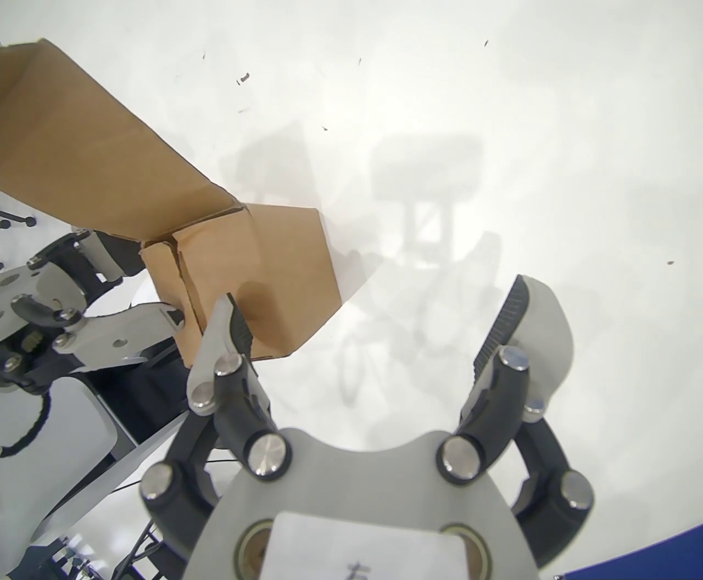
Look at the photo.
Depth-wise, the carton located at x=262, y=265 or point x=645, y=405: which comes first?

the carton located at x=262, y=265

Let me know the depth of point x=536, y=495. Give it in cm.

approx. 6cm

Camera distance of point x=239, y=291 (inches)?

approx. 5in

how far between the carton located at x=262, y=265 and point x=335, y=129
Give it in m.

approx. 0.11m

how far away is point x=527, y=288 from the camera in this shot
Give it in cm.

approx. 9cm

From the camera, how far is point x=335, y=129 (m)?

approx. 0.18m

